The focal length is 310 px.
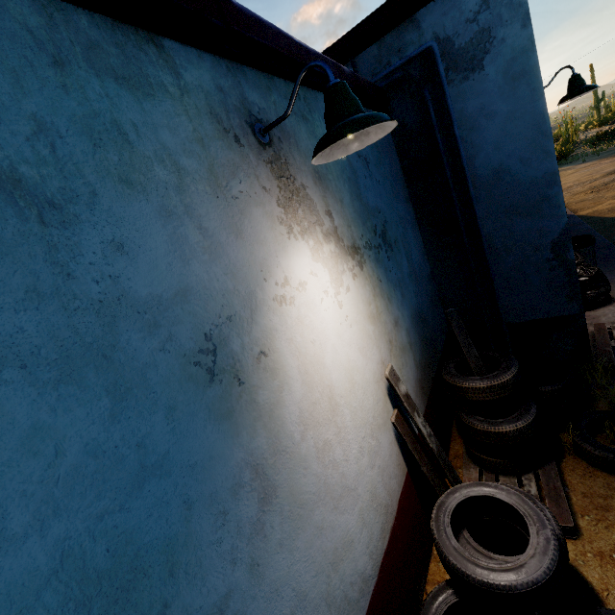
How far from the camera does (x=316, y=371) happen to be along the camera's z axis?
1.83 meters

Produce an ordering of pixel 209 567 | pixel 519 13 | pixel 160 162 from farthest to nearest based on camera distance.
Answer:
pixel 519 13, pixel 160 162, pixel 209 567

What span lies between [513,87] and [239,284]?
13.0ft

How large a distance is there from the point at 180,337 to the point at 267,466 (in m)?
0.72

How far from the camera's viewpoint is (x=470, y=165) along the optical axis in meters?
3.85

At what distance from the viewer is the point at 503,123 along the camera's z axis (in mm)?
3545

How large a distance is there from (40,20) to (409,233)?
371 centimetres

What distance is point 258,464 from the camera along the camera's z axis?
1.36 meters

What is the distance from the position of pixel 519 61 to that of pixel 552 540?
4.33m

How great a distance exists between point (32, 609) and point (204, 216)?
131 centimetres

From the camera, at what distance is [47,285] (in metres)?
0.88

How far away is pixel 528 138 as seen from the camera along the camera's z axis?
3.49 m

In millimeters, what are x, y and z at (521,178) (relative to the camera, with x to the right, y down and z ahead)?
(2542, -1537, 3656)

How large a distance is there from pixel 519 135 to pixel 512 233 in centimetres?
110

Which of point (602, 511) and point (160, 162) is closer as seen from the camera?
point (160, 162)

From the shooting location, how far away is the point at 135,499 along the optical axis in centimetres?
96

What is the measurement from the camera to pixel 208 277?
4.36 feet

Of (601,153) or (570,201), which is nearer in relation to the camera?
(570,201)

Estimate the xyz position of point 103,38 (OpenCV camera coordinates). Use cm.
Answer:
(-76, -100, 114)

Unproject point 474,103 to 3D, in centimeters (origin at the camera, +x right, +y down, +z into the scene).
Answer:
(195, -239, 360)

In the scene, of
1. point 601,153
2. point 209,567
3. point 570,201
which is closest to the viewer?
point 209,567

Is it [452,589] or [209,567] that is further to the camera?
[452,589]

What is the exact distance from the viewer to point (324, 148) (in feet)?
4.77
